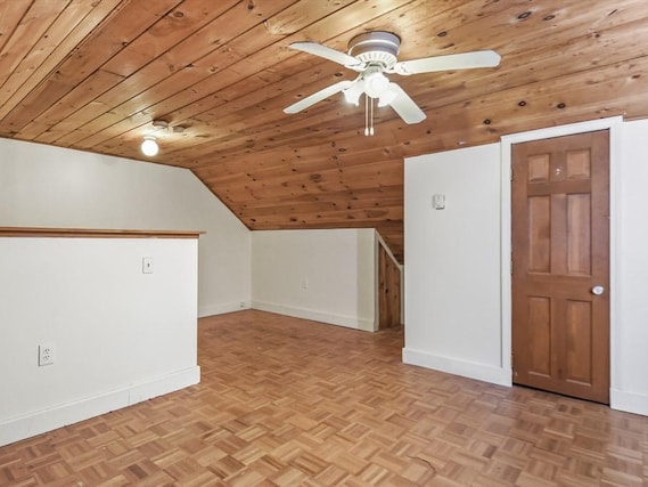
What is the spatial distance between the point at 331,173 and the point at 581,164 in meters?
2.08

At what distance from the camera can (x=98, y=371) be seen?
2.46m

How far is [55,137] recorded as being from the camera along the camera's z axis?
3593mm

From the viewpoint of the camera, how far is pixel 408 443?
2166mm

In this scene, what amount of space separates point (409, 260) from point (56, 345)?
8.82ft

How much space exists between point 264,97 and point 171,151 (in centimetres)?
201

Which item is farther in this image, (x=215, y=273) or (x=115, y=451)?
(x=215, y=273)

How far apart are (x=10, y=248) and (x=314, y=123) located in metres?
2.16

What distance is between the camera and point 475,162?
3.11 metres

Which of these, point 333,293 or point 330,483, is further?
point 333,293

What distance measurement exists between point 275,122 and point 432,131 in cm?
120

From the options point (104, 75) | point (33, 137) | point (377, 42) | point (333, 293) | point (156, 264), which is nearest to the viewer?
point (377, 42)

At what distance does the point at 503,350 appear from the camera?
3018 mm

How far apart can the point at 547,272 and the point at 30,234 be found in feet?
10.9

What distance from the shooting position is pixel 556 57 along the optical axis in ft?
6.60

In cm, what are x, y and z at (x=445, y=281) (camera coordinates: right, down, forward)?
(100, 31, 332)

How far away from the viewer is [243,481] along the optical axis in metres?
1.81

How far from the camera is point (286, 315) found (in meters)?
5.53

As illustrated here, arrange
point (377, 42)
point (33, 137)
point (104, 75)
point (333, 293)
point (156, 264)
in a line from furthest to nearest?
point (333, 293) > point (33, 137) > point (156, 264) > point (104, 75) > point (377, 42)

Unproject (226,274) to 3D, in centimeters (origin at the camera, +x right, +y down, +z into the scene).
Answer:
(-142, 44, 566)

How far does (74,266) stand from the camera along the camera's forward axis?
7.73 ft

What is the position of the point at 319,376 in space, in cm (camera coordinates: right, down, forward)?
(-4, 106, 317)

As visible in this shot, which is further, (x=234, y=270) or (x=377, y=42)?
(x=234, y=270)
